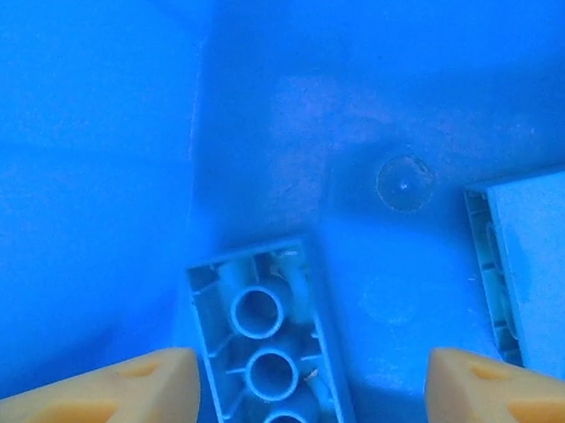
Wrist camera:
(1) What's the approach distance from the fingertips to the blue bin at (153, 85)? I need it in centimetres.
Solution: 4.8 centimetres
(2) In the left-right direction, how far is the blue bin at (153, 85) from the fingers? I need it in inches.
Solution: 1.5 inches to the left
